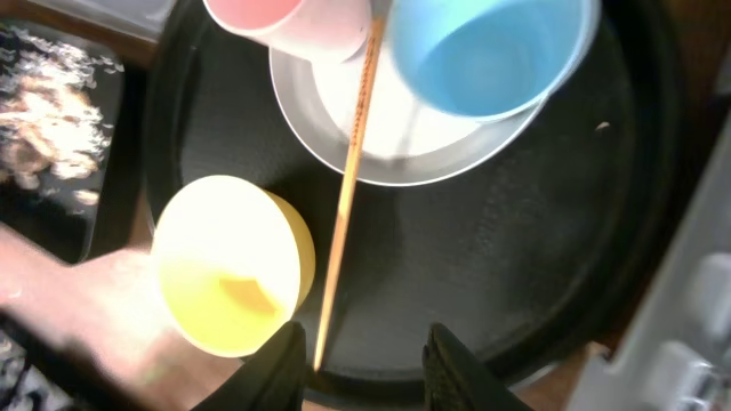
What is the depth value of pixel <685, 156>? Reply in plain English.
Roughly 7.6 inches from the viewpoint.

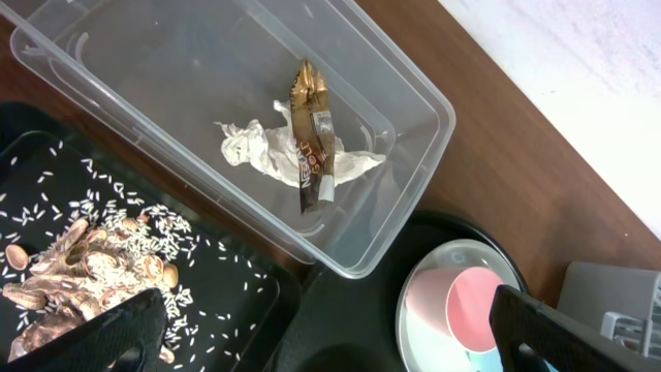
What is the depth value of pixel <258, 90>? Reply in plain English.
Roughly 13.4 inches from the viewpoint.

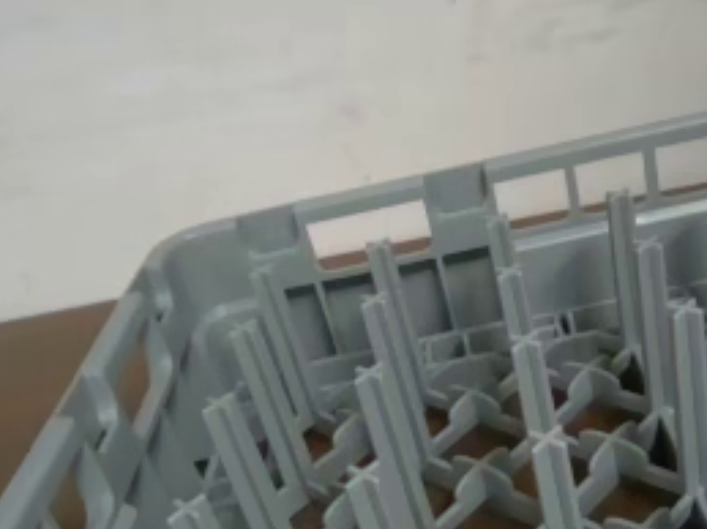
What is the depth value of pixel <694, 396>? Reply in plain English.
Roughly 11.4 inches from the viewpoint.

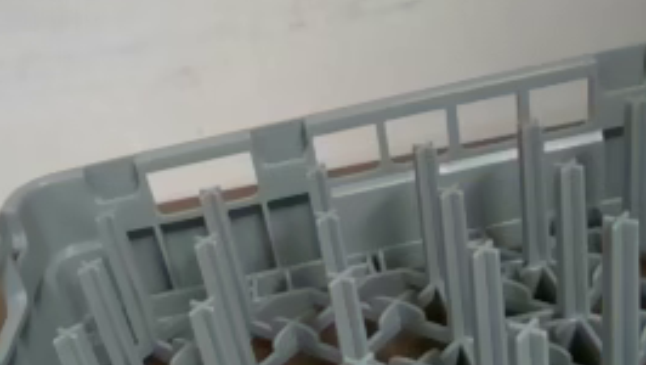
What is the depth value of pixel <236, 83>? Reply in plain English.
Roughly 23.5 inches from the viewpoint.

